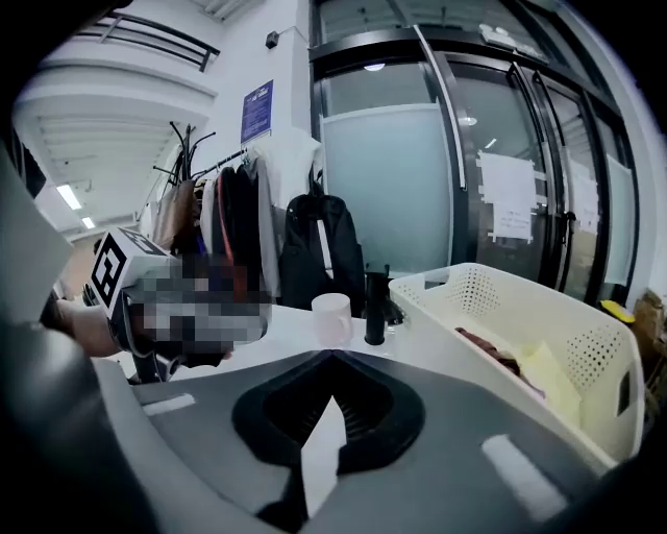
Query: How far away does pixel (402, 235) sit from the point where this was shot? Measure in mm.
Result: It's roughly 991 mm from the lens.
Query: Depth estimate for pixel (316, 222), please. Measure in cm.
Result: It's roughly 63.5 cm from the lens.
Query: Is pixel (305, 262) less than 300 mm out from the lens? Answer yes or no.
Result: no
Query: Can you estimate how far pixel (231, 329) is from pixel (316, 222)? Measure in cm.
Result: Best guess: 57.7 cm.
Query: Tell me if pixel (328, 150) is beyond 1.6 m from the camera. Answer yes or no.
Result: no
